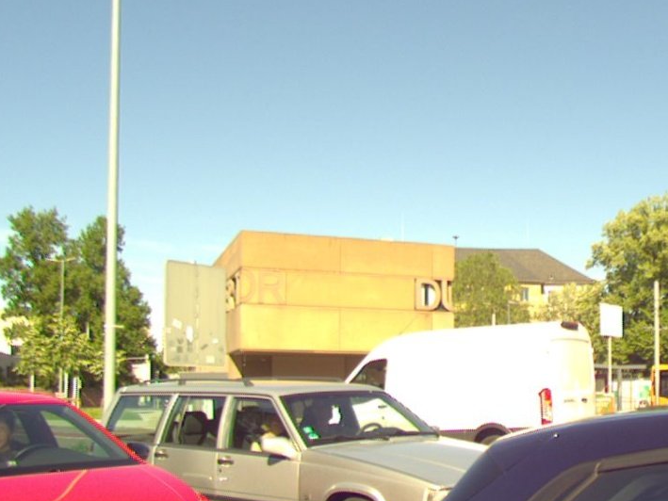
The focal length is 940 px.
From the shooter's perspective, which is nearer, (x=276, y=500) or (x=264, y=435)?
(x=276, y=500)

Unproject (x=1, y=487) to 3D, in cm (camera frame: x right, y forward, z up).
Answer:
(-165, 496, -117)

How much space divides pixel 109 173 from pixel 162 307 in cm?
339

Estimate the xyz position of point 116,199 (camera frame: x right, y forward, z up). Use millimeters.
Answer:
(-3707, 17479, 817)

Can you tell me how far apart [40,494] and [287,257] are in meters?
34.3

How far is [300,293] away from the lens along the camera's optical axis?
3923 centimetres

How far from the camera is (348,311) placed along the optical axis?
3958cm

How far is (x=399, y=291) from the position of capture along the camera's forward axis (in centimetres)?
4016

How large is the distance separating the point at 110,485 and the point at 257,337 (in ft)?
110

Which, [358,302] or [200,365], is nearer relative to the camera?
[200,365]

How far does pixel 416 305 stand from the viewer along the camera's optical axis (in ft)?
132

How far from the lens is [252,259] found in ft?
128

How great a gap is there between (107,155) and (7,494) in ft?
42.7

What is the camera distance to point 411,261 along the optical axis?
4045cm

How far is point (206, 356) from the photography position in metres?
15.6

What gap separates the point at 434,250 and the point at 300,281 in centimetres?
601

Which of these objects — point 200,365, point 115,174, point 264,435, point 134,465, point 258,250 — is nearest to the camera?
point 134,465

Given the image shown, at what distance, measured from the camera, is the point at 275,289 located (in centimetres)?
3905

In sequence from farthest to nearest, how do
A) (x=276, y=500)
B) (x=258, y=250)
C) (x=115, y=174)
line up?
(x=258, y=250) > (x=115, y=174) > (x=276, y=500)

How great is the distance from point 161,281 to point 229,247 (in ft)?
89.6

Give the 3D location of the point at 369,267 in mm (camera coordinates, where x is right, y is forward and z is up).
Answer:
(1598, 40033, -705)

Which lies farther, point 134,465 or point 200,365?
point 200,365

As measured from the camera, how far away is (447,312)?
40.5m
